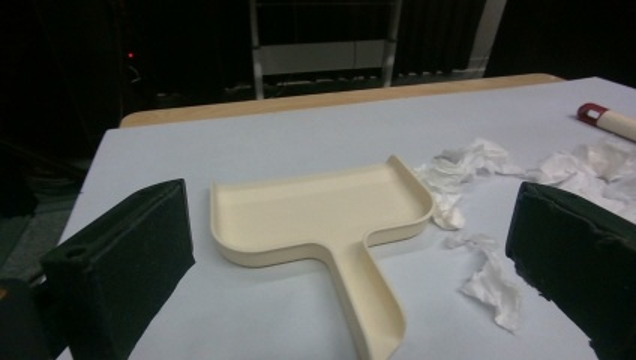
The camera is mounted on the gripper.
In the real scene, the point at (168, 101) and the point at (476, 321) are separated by 81.0 in, point to point.
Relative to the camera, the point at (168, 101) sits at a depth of 75.5 in.
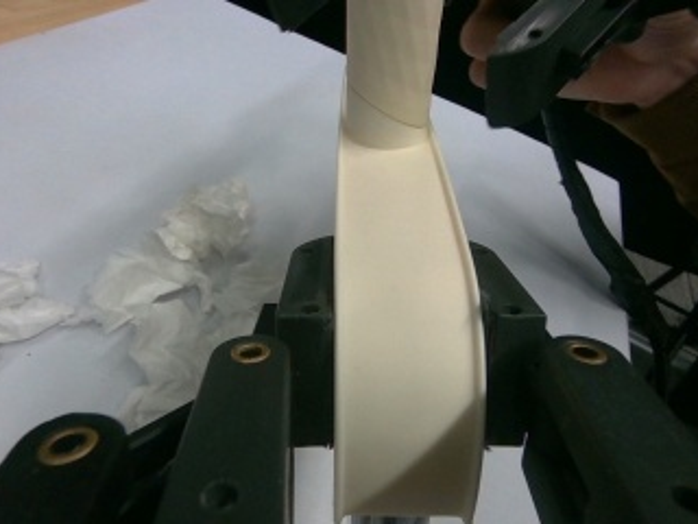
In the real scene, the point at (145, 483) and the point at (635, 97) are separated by 9.7 in, point to point.
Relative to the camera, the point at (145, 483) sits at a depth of 2.5 in.
